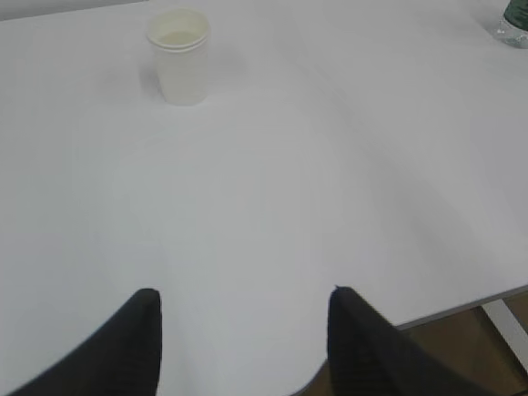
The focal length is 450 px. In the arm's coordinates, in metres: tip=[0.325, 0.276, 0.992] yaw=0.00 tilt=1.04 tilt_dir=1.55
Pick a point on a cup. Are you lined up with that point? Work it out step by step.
Cup: at (180, 55)
Spot straight below the gripper: below the image
Error right in the image ≈ -0.059 m
Error up in the image ≈ 0.364 m
Image right, in the arm's axes = (cos(yaw), sin(yaw)) = (cos(0.00), sin(0.00)) = (1.000, 0.000)
Image up, in the arm's axes = (-sin(yaw), cos(yaw)) = (0.000, 1.000)
Move = error right × image right + error up × image up = -0.059 × (1.000, 0.000) + 0.364 × (0.000, 1.000) = (-0.059, 0.364) m
Goal = tip + move = (0.325, 0.276) + (-0.059, 0.364) = (0.266, 0.640) m
Length of the move = √((-0.059)² + 0.364²) = 0.369 m
Lined up (within 0.02 m)? 0.369 ≥ 0.02, so no
